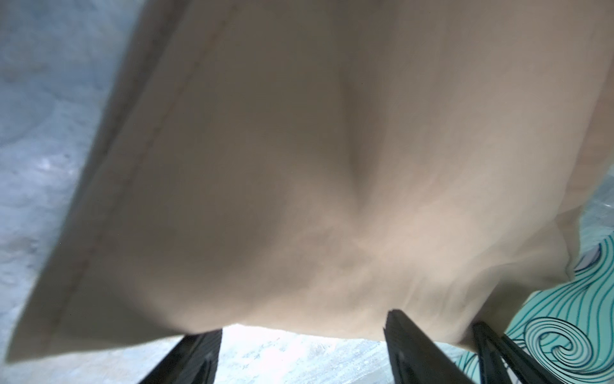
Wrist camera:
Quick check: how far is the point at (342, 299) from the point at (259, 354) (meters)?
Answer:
0.069 m
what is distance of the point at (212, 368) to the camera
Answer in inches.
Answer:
3.3 in
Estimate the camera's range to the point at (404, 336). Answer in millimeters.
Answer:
78 mm
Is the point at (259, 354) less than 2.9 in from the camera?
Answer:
No
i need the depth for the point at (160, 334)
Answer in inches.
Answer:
3.7 in
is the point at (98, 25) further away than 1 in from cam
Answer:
Yes
